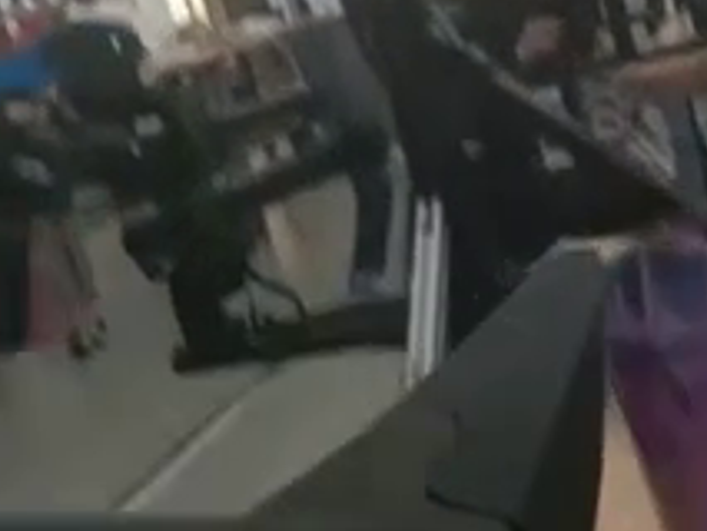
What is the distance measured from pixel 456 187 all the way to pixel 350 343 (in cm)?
15.4

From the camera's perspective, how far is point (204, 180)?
2.982 feet

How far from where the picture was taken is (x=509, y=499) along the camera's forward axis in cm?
6.4

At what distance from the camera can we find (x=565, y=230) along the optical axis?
0.795 meters

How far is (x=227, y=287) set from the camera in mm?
909

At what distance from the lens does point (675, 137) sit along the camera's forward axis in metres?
1.841

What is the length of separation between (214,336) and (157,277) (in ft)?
0.213

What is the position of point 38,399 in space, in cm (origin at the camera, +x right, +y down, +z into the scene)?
(-94.0, 40.0, 365.6)

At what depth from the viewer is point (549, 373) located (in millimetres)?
81

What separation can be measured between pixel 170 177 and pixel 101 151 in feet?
0.250

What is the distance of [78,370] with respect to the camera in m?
3.839

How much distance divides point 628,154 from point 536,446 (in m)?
0.713

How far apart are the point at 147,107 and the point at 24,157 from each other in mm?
140

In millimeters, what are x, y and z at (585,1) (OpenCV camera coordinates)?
(472, -540, 2145)

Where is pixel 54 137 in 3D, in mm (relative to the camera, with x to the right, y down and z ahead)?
(-199, -90, 791)

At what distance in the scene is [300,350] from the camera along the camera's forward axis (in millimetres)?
884

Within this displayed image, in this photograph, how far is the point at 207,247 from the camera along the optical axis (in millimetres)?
897

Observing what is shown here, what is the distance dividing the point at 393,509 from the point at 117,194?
0.835m
